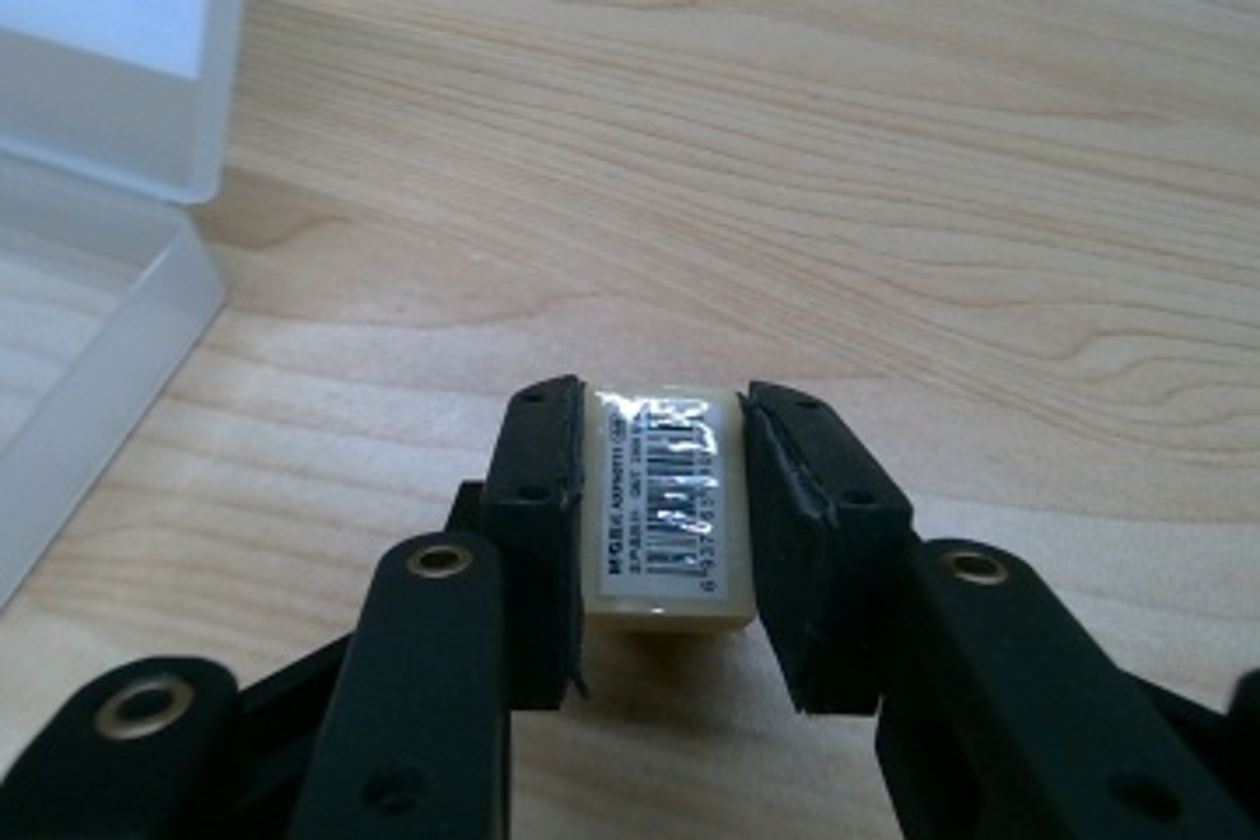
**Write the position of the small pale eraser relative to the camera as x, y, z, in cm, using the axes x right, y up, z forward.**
(0.8, -1.3, 8.7)

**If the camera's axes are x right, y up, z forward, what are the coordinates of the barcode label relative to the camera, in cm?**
(0.7, -0.7, 9.0)

